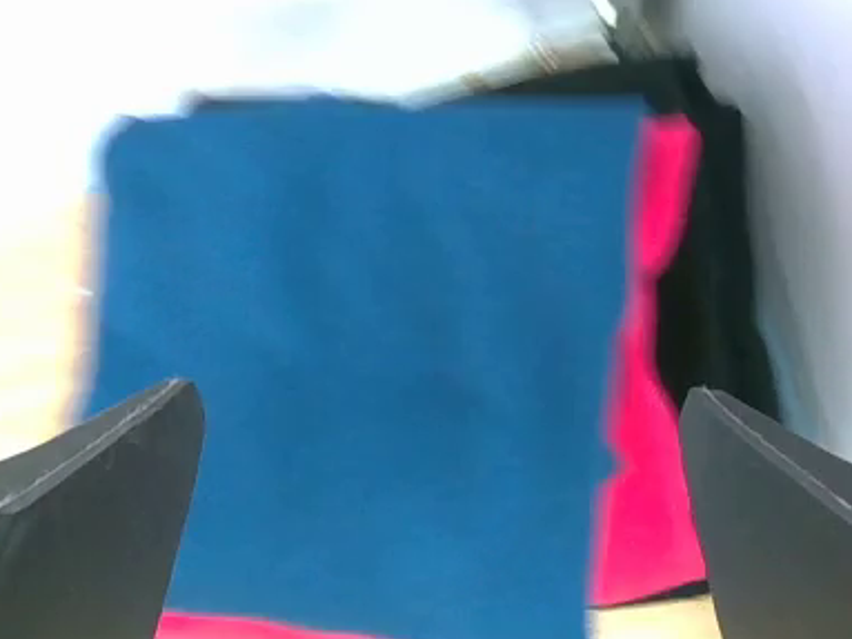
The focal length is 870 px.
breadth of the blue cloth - 199mm
